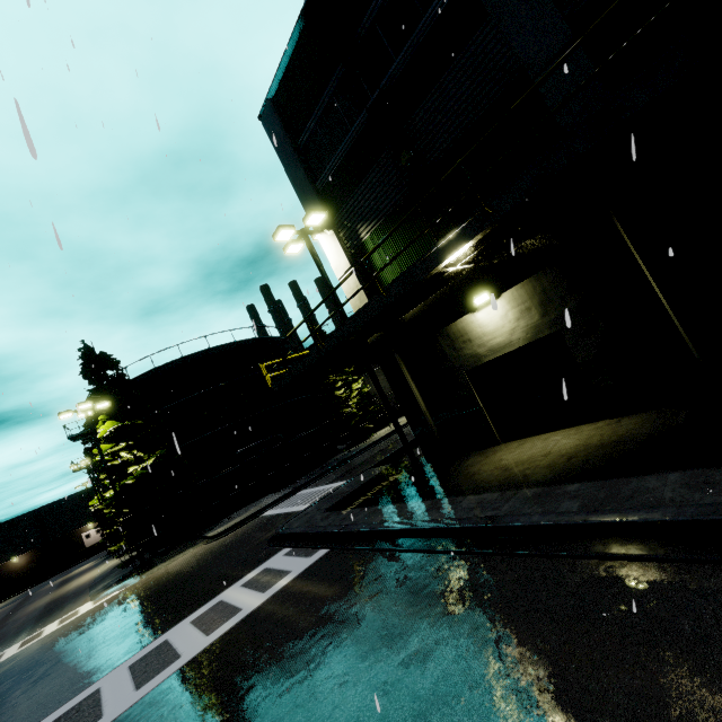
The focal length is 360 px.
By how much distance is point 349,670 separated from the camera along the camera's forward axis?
479cm

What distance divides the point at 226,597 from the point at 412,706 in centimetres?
791

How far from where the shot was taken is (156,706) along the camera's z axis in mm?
6152

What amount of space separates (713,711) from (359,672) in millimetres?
3617

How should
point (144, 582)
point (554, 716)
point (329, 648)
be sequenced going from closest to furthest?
point (554, 716)
point (329, 648)
point (144, 582)

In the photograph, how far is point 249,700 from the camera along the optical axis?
516cm

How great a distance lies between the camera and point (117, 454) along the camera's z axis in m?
22.7

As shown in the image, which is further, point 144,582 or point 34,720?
point 144,582

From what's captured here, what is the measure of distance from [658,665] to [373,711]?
285 centimetres

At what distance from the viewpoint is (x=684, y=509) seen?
4332 millimetres

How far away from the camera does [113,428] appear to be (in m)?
22.0

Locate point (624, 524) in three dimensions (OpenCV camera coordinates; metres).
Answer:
(3.40, 2.11, 4.66)

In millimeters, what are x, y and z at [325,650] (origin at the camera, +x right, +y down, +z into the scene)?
(-538, 4380, 5465)

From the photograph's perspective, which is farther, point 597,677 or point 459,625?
point 459,625

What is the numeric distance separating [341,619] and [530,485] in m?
4.23

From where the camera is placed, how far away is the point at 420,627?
496 cm

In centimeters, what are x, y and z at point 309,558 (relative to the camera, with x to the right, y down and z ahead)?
(-138, 533, 973)

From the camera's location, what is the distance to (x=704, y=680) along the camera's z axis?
281cm

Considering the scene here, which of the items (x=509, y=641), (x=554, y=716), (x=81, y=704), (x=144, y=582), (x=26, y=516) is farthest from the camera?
(x=26, y=516)

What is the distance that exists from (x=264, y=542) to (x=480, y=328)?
11.3 meters

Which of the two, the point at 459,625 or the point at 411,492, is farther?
the point at 411,492

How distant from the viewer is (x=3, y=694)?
10742 mm

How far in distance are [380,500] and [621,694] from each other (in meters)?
8.28
